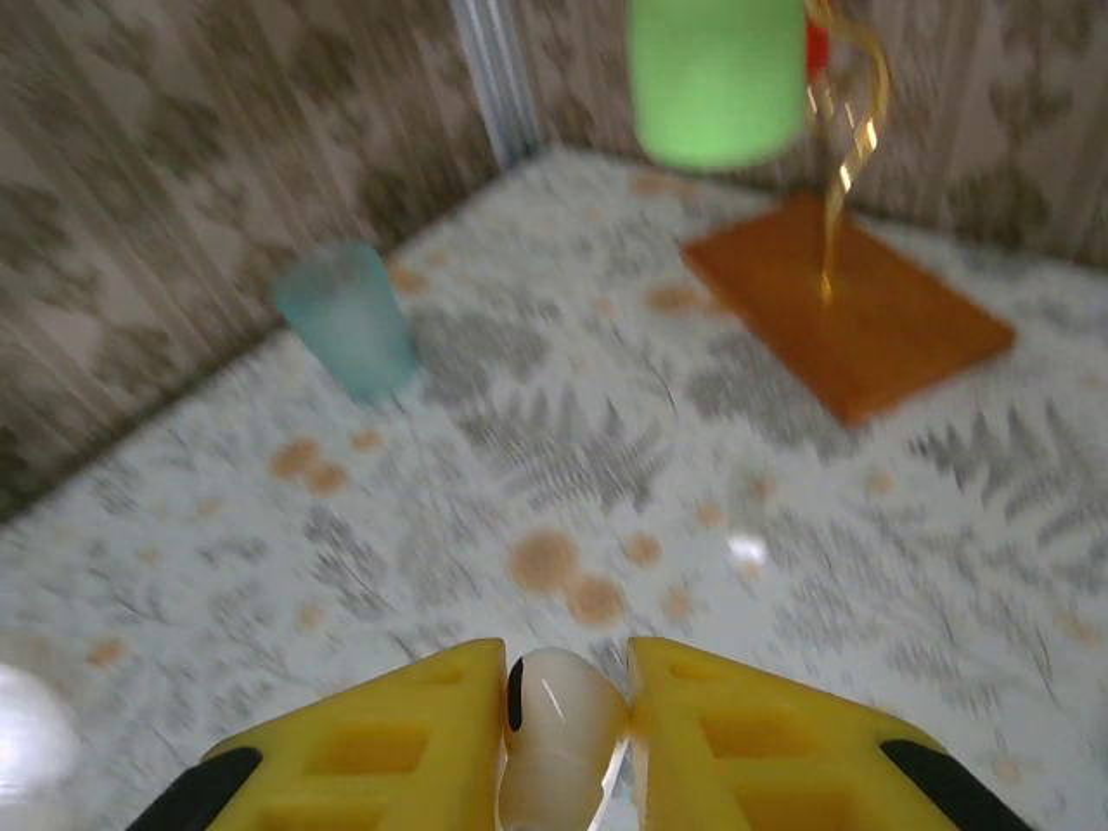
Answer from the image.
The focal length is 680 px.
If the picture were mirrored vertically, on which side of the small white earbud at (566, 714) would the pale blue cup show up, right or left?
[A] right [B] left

B

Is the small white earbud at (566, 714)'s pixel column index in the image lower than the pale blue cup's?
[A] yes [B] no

B

